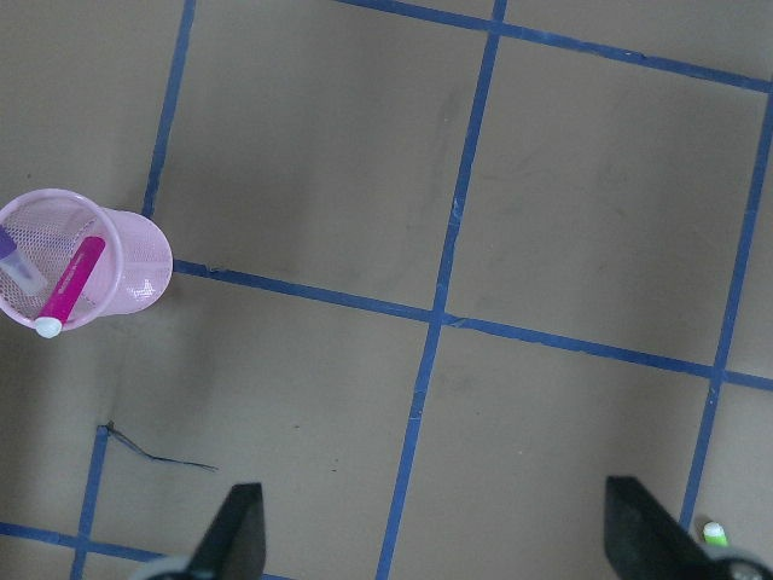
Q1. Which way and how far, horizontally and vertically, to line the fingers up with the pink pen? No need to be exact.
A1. The in-plane displacement between the gripper axis and the pink pen amounts to 218mm to the left and 30mm up.

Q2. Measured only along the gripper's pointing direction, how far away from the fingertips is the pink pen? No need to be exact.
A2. The along-axis distance from the fingertips to the pink pen works out to 190mm.

